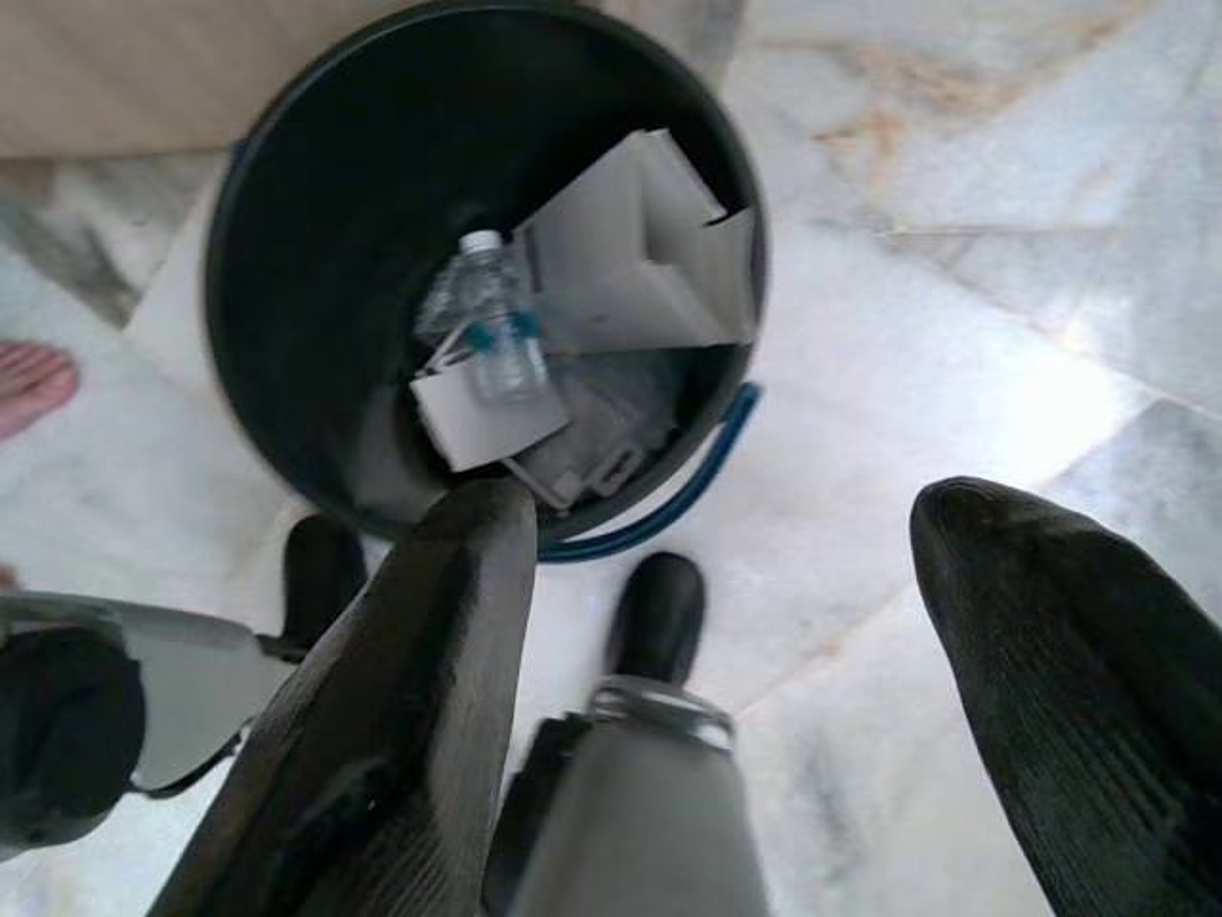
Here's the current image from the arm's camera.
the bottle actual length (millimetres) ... 131
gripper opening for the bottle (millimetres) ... 46
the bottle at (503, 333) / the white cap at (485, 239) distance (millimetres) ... 74
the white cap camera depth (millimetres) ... 592
